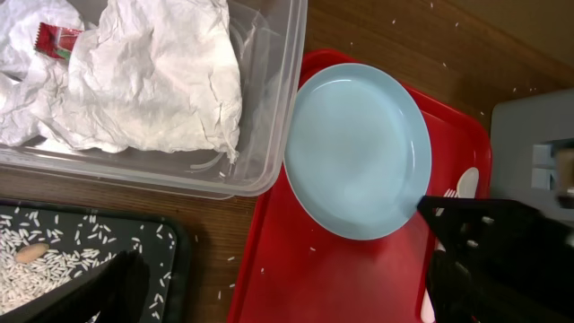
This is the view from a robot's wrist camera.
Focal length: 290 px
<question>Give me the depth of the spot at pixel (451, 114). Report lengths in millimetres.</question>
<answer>Maybe 369 millimetres.</answer>
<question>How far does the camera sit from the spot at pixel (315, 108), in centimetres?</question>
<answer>Depth: 30.7 centimetres.</answer>
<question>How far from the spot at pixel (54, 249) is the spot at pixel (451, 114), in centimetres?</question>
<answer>Straight line: 43.2 centimetres.</answer>
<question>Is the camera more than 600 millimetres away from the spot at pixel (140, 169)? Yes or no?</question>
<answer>No.</answer>
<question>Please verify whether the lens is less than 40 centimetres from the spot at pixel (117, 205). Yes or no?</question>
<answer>Yes.</answer>
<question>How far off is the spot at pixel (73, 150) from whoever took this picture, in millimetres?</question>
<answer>Maybe 219 millimetres.</answer>
